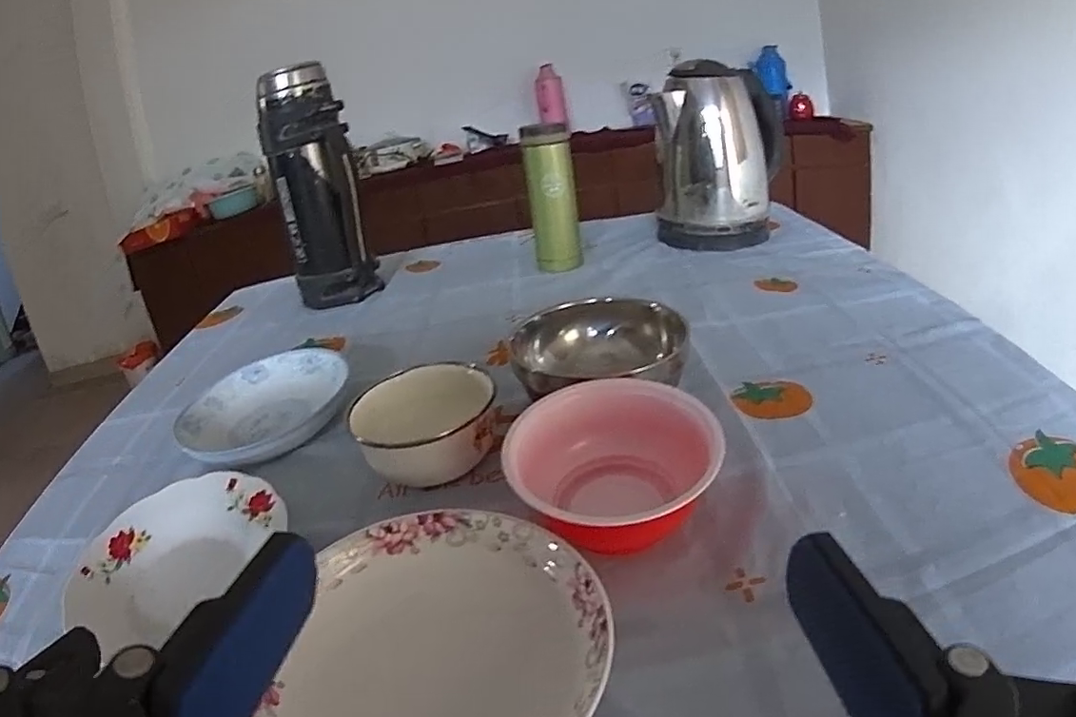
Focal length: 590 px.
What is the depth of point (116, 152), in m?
2.456
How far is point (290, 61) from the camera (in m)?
2.388
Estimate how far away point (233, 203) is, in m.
2.399
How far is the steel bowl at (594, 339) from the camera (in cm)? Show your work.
Physical size ≈ 12.7 cm
Edges: (510, 354), (688, 336)
Size in the image = √((688 - 510)² + (354 - 336)²) = 179 px
Depth = focal length · physical size / size in the image = 590 · 12.7 / 179 = 41.9 cm
